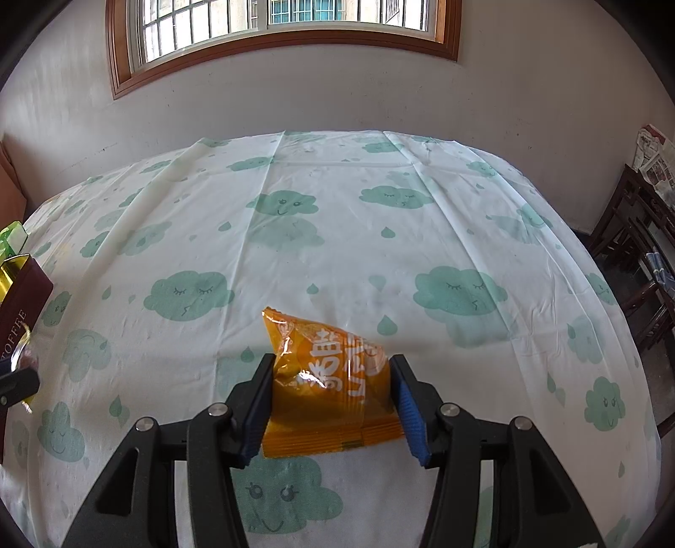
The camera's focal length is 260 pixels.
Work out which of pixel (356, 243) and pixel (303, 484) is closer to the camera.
pixel (303, 484)
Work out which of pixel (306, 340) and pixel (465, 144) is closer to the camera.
pixel (306, 340)
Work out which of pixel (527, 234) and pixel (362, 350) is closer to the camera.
pixel (362, 350)
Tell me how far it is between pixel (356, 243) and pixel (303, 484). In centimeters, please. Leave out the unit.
15.7
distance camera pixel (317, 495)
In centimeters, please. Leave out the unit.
8.6
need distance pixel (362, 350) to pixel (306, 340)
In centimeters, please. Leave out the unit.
2.2
